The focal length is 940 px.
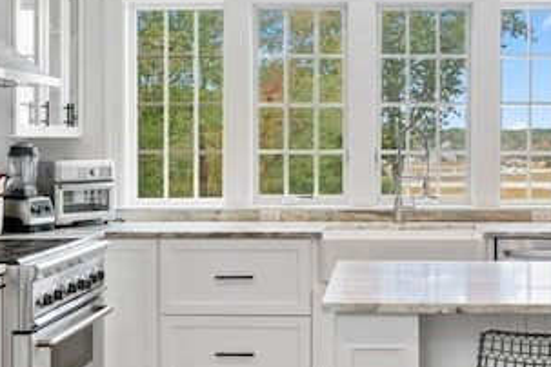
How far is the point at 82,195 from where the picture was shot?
16.9 feet

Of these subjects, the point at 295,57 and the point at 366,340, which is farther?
the point at 295,57

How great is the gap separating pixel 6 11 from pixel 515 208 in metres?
3.02

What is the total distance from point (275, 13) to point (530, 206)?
6.35ft

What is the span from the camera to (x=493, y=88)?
5.45m

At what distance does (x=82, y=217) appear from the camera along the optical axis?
5133mm

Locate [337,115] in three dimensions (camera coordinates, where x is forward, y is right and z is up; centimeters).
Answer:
(565, 38, 41)

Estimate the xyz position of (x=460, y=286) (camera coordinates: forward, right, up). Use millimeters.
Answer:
(3046, 609, -338)

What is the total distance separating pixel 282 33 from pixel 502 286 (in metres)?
3.00

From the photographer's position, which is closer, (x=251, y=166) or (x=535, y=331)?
(x=535, y=331)

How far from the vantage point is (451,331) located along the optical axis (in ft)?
9.81

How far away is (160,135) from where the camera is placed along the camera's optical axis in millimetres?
5731

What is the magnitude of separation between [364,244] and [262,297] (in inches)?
23.9

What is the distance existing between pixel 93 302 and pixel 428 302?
2.17 m

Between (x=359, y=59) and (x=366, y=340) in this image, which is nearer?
(x=366, y=340)

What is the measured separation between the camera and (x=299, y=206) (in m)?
5.63

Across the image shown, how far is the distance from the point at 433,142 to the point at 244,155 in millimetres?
1141

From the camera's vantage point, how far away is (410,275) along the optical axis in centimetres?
327

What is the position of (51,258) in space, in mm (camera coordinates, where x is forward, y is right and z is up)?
(3907, -896, -302)

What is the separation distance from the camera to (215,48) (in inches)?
224

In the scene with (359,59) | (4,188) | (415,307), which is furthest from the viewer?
(359,59)

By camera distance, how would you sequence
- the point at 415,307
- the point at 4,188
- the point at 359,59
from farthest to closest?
the point at 359,59
the point at 4,188
the point at 415,307

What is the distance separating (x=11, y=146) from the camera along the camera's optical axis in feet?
16.6
